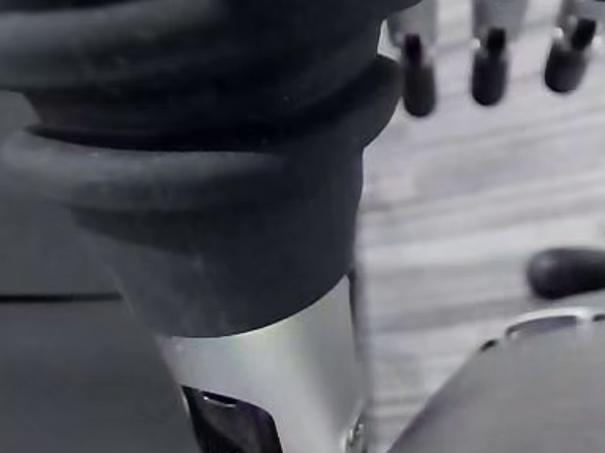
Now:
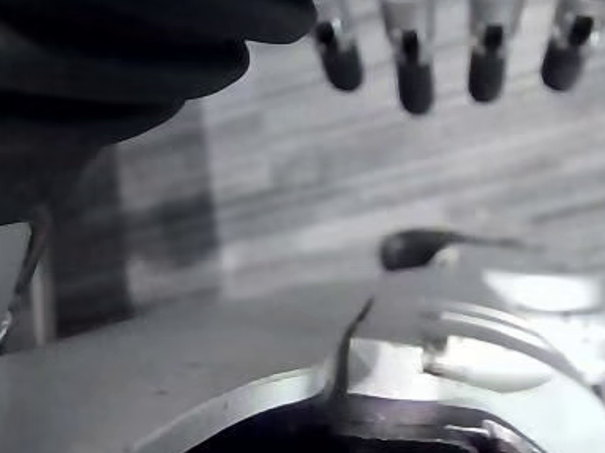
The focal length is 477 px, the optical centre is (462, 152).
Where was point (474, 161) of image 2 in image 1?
out of view
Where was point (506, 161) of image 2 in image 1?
out of view
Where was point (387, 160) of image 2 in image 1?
[541, 171]
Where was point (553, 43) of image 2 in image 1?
on the gripper
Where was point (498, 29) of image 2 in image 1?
on the gripper
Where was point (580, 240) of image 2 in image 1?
out of view
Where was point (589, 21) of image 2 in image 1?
on the gripper
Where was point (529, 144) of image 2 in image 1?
out of view
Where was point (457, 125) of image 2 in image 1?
out of view
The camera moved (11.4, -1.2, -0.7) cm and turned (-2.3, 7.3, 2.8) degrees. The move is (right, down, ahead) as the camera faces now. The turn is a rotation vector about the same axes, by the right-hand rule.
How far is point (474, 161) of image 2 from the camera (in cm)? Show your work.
Match in image 1: out of view, so can't triangulate
Depth by eye ≈ 58.0 cm
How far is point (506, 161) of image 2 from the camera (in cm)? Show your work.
Match in image 1: out of view, so can't triangulate
Depth by eye ≈ 57.4 cm
